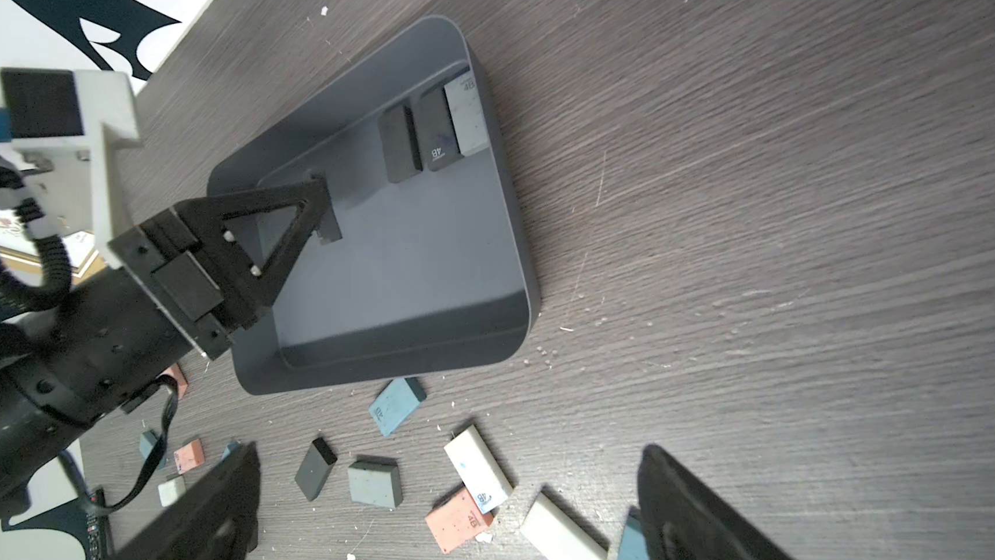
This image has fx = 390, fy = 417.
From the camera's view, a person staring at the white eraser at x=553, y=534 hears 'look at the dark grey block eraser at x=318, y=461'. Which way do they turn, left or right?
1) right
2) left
2) left
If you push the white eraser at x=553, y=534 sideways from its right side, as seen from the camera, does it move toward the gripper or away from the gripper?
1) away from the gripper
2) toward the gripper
2) toward the gripper
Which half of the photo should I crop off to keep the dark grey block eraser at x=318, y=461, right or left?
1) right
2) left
1) right
